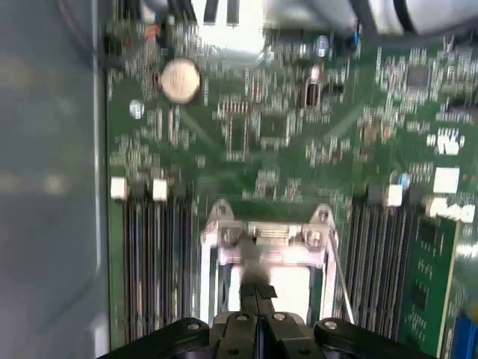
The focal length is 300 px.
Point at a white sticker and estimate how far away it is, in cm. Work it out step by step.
Position in the image: (447, 177)
Edge pixels: (446, 167), (446, 193)
Size in the image = 193 - 167 = 26 px
Real size ≈ 1.4 cm
Depth = focal length * real size / size in the image = 300 * 1.4 / 26 = 16.2 cm
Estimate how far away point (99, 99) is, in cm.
15.4
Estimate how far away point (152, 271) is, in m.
0.167
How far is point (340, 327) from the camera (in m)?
0.102
